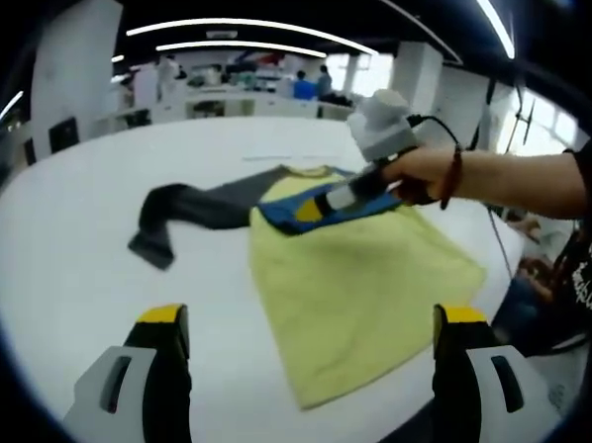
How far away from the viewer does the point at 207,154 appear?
1.669 feet

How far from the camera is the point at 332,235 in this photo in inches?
11.98

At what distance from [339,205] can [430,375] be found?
0.227 m

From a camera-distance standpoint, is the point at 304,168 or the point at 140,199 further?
the point at 304,168

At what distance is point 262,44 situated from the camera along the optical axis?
14.048 ft

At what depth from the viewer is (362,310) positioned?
208mm

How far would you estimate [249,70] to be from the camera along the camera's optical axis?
465.9 centimetres

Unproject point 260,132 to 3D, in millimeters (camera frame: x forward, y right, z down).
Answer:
(735, -135, -335)

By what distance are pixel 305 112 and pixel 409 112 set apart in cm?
243.4

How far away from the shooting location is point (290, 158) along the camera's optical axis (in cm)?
53.9

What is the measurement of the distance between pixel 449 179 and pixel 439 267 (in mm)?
166

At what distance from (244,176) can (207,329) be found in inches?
12.76

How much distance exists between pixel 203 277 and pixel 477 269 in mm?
442

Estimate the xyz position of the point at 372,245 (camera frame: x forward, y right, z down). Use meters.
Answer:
(0.298, 0.114, 0.036)

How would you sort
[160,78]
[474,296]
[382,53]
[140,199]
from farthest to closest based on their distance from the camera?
1. [382,53]
2. [160,78]
3. [140,199]
4. [474,296]

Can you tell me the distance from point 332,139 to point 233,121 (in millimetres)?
464

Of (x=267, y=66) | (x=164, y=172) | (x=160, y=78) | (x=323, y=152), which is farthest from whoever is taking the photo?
(x=267, y=66)

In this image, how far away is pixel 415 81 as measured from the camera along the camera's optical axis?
10.087ft

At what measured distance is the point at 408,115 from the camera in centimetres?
19.1

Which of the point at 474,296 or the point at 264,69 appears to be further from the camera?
the point at 264,69

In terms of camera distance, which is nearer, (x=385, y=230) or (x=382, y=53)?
(x=385, y=230)

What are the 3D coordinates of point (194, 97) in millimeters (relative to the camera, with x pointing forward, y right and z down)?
(1814, -1131, -1339)

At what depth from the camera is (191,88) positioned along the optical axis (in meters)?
4.096
